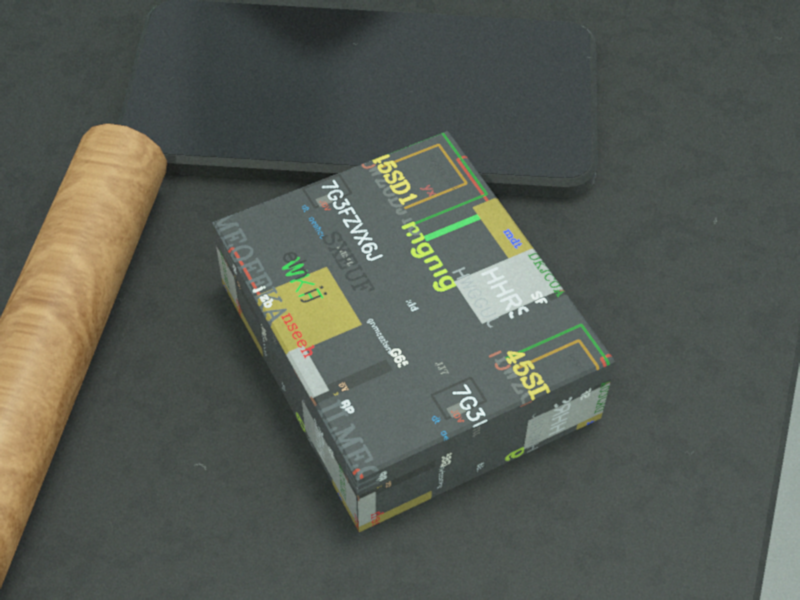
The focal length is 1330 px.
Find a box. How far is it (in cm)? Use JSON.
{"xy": [410, 326], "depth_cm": 32.8}
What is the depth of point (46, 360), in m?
0.33
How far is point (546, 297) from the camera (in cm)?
33.3
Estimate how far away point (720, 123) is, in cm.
40.6
